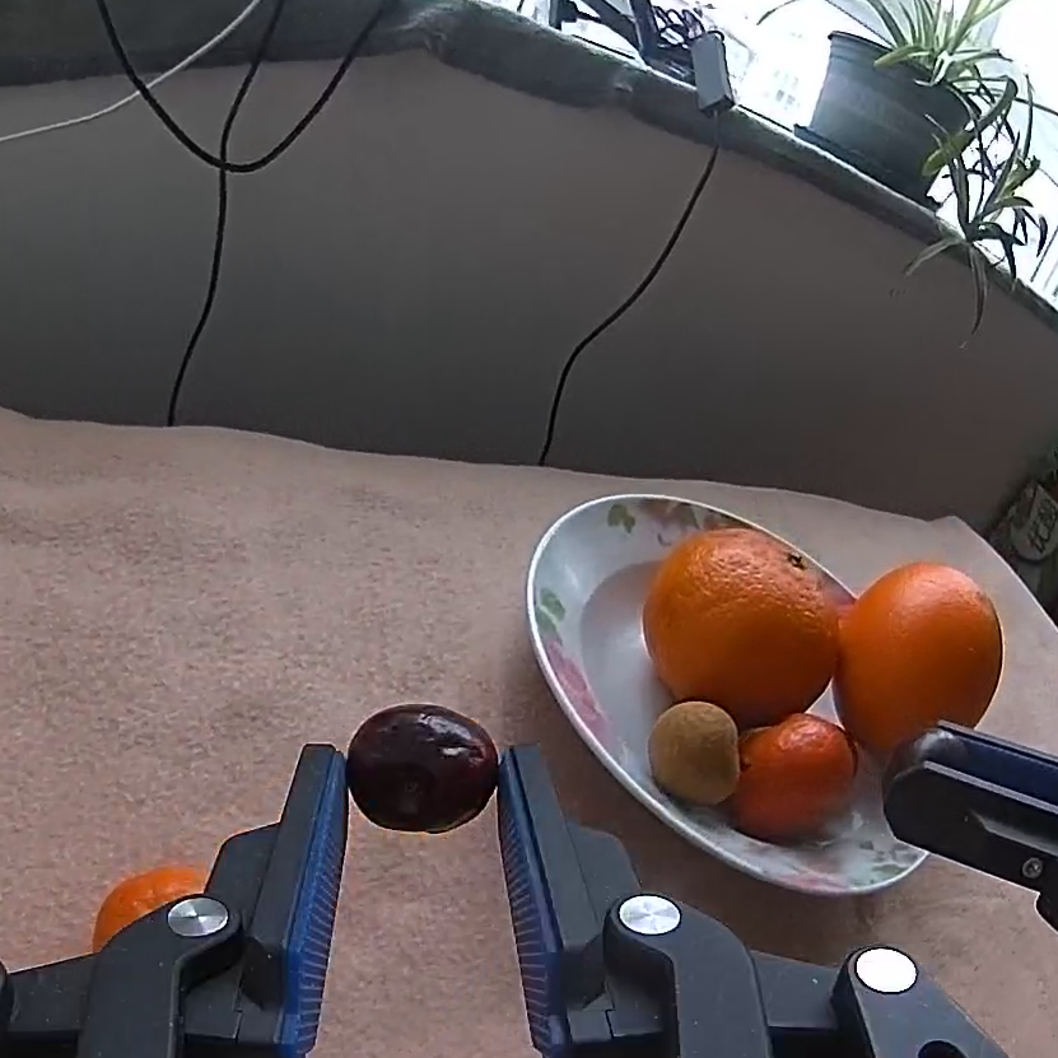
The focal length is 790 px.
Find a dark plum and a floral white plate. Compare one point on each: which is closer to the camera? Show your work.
Dark plum: pixel (420, 763), depth ≈ 11.6 cm
Floral white plate: pixel (590, 567), depth ≈ 28.3 cm
Compare the depths: 11.6 < 28.3
Closer to the camera: dark plum
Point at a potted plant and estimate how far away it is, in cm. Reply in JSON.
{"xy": [908, 119], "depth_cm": 45.8}
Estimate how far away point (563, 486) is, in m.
0.367
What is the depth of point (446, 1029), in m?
0.166
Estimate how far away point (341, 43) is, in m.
0.330
